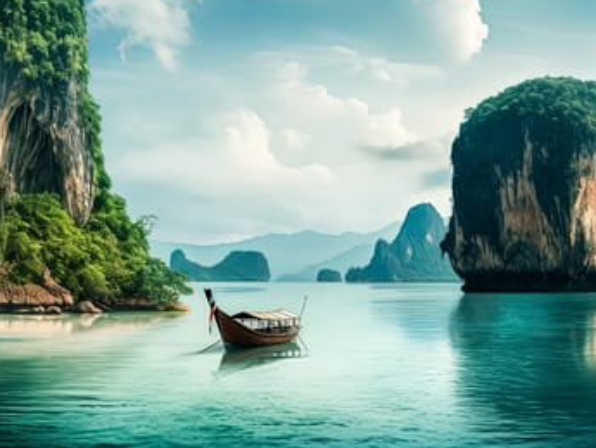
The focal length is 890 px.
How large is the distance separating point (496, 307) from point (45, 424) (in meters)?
48.6

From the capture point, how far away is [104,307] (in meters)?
52.7

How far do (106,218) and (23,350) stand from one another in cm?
3354

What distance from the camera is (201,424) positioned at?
1452cm

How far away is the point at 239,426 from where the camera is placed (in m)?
14.4

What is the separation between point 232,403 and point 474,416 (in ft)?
14.8

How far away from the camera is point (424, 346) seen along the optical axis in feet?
97.8

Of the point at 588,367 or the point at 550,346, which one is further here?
the point at 550,346

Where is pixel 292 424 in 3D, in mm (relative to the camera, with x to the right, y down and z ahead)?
(-87, 3277, 14569)

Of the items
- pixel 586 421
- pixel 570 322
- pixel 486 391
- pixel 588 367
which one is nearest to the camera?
pixel 586 421

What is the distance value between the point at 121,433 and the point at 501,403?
7359 mm

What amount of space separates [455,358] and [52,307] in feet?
91.7

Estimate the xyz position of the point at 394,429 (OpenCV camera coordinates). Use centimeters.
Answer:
(154, 328, 1423)

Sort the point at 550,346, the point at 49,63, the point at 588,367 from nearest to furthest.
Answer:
the point at 588,367
the point at 550,346
the point at 49,63

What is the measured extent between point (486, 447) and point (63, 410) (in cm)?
741

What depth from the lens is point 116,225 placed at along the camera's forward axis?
5994 centimetres

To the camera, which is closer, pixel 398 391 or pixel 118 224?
pixel 398 391

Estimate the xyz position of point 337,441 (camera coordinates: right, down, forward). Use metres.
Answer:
(0.58, 3.18, 13.03)

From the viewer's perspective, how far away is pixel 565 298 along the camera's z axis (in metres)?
75.0

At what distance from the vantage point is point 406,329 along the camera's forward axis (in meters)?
38.6

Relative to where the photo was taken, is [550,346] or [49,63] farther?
[49,63]

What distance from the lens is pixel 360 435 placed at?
1365 cm

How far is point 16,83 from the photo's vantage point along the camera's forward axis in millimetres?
48849
